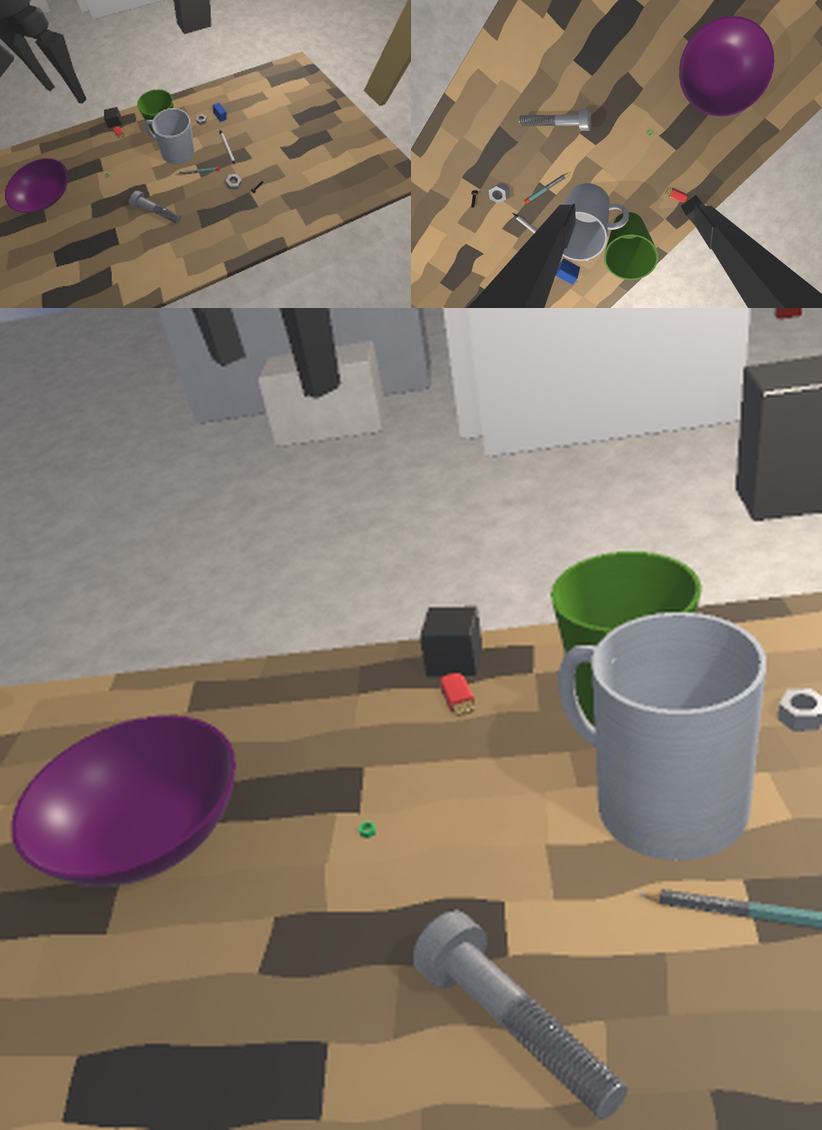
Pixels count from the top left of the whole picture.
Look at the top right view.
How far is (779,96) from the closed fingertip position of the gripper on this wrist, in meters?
0.412

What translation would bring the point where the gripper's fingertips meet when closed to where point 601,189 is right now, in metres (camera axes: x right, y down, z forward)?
(-0.038, 0.038, 0.317)

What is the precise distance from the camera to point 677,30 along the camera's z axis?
0.366 m

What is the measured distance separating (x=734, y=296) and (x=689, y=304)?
0.275m

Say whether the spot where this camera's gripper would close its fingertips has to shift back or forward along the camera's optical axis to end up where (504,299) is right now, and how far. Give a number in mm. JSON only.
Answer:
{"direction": "back", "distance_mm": 61}

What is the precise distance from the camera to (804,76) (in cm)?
38.3

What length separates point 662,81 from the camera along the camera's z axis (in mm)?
388

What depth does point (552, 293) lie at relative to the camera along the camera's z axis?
513mm

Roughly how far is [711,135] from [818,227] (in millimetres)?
1305

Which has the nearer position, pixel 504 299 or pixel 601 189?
pixel 504 299

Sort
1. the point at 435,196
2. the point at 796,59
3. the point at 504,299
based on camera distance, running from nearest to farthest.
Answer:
the point at 504,299, the point at 796,59, the point at 435,196

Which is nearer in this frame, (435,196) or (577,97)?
(577,97)

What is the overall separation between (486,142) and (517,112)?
0.086 metres

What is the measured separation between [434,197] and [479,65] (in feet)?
0.933

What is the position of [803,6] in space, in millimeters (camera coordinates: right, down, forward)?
(300, -236, 355)

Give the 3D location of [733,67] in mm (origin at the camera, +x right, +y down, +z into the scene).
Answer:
(199, -147, 376)

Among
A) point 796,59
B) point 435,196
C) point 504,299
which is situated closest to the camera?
point 504,299

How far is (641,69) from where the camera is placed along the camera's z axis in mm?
383

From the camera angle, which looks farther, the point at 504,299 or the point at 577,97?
the point at 577,97

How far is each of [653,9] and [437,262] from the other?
0.674 m

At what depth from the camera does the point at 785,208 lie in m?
1.187

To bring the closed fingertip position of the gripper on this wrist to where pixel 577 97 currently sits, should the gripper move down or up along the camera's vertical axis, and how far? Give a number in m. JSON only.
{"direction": "up", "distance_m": 0.133}

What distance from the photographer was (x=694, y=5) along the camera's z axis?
357mm

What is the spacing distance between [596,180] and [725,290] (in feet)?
4.508

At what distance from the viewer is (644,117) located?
40.4cm

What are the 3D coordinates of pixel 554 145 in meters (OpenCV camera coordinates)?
(-0.116, -0.015, 0.420)

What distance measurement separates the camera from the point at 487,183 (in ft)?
1.450
